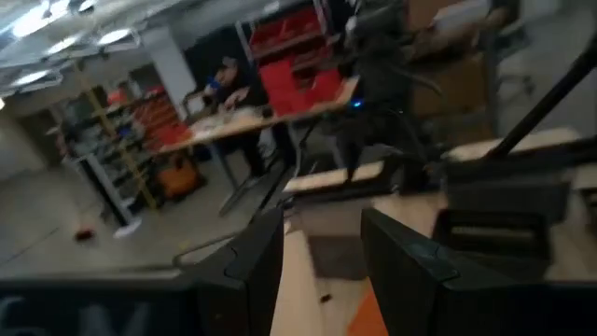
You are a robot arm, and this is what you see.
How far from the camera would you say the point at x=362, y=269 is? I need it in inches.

21.8 in

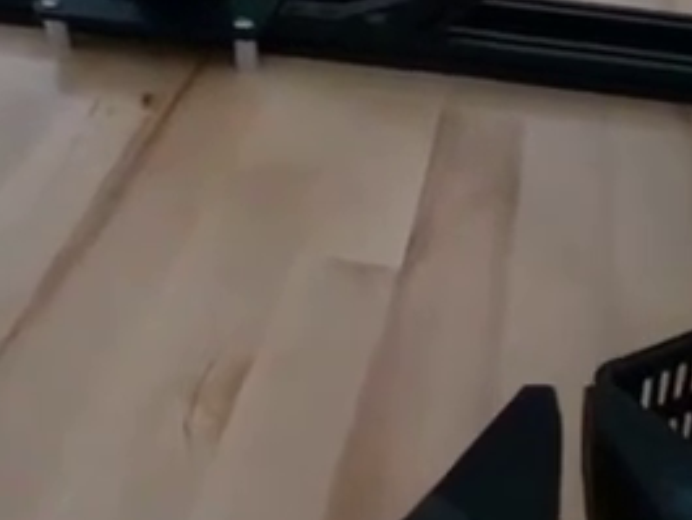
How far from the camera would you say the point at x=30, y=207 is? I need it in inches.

16.0 in

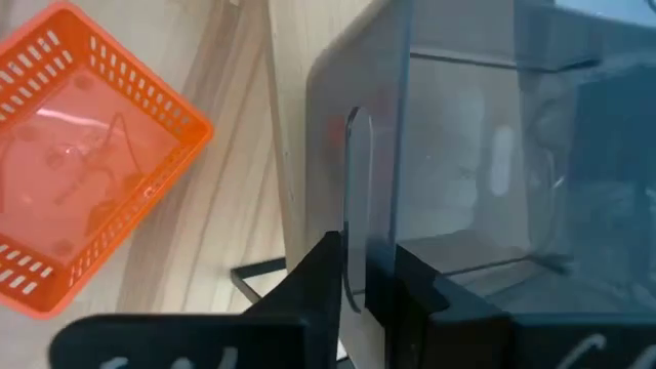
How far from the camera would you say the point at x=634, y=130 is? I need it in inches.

7.5 in

